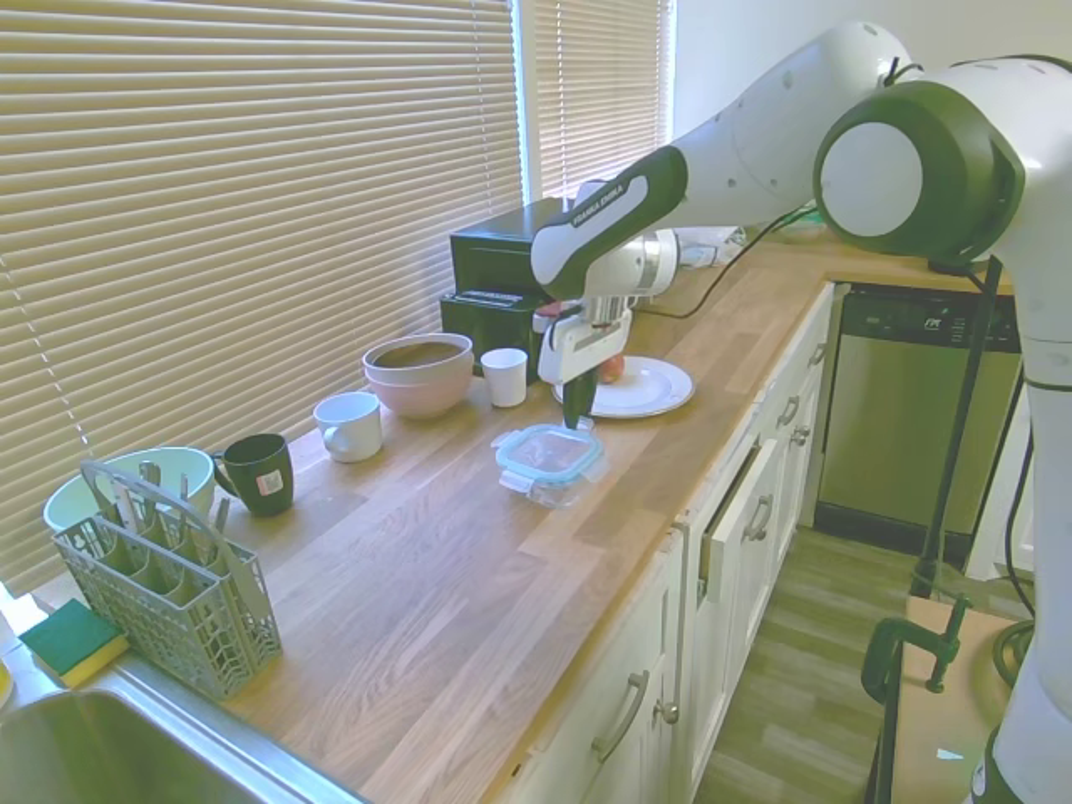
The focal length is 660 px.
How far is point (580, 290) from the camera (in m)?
0.745
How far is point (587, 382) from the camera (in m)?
0.950
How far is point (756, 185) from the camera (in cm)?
55.3
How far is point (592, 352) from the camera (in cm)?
91.7
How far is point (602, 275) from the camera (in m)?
0.740
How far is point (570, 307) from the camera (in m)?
0.882
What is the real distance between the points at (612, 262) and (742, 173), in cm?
20.9
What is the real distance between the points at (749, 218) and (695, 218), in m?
0.047
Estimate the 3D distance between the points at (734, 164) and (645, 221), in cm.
9.6
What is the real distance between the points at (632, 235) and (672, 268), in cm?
14.5
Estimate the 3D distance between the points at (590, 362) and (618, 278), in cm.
19.0
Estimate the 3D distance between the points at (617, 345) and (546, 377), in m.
0.162
